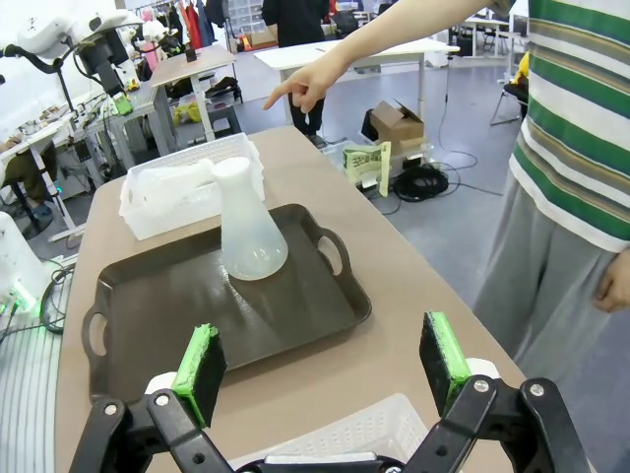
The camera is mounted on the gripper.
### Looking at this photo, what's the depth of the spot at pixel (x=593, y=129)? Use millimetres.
354

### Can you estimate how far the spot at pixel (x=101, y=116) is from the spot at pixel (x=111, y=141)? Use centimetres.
21.1

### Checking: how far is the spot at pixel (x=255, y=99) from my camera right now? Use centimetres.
403.5

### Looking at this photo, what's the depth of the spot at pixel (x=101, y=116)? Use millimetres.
2030

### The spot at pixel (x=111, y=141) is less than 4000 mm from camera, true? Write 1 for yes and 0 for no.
1

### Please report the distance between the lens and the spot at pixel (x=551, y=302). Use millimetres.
550

